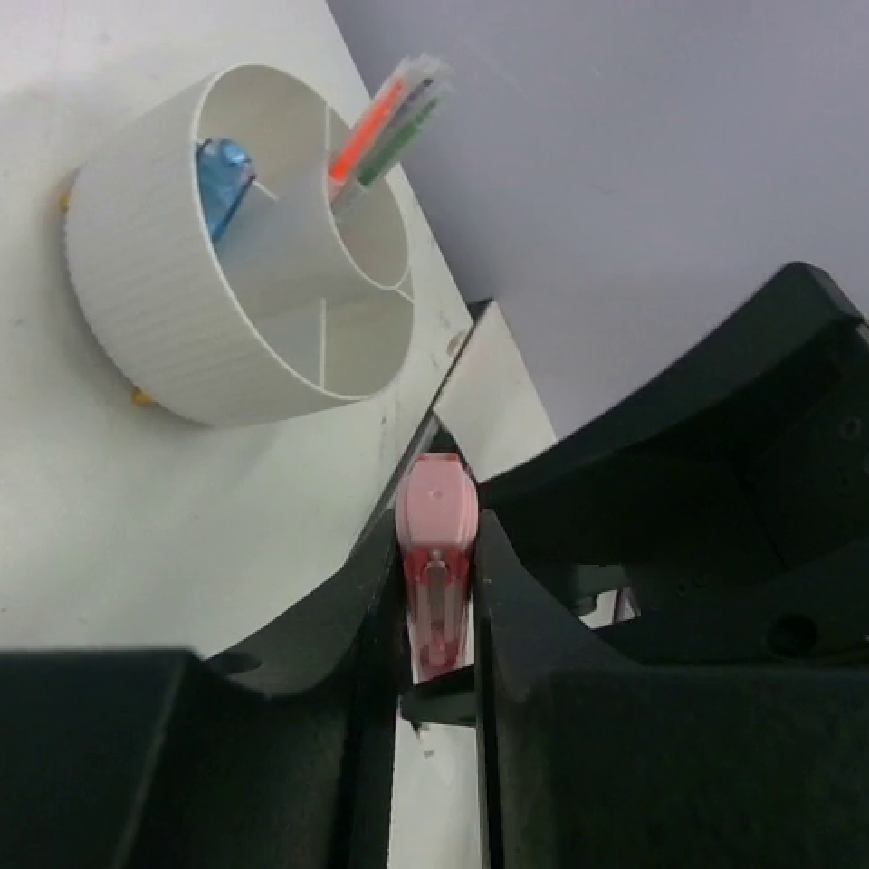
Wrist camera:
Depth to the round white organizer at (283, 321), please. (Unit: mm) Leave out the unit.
301
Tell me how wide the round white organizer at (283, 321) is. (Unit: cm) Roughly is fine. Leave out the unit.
11
